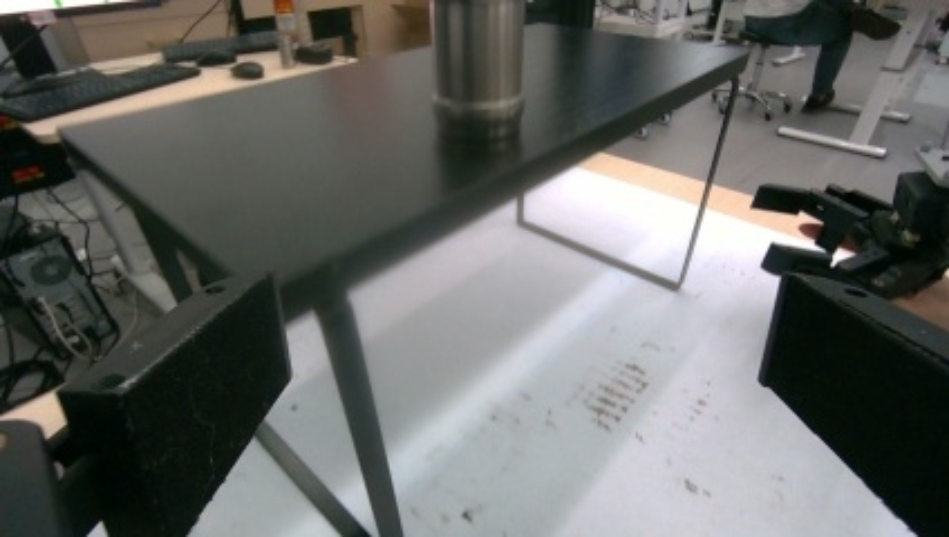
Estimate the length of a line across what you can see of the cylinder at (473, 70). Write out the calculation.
Actual size ~ 3.6 cm
Opposite edges: (435, 70), (520, 70)
Apparent size = 520 - 435 = 85 px
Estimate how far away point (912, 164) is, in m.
2.30
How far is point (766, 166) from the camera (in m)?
2.29
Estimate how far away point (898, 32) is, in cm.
235.8
